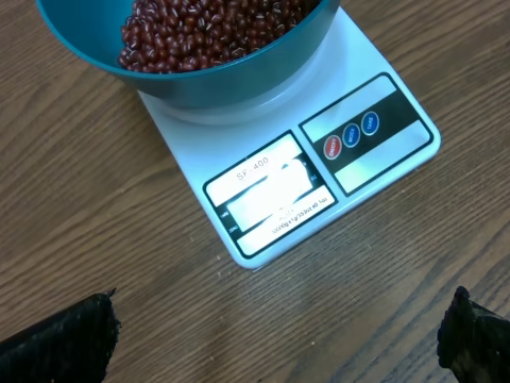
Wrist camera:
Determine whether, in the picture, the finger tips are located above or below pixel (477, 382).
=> above
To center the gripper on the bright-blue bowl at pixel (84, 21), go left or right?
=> left
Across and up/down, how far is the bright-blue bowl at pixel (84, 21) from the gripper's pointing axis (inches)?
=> left by 4.4, up by 2.9
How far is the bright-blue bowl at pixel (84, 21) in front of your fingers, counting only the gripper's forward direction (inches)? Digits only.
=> 5.6
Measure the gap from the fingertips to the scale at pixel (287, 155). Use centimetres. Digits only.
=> 13.6
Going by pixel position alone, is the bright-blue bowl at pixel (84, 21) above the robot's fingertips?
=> yes
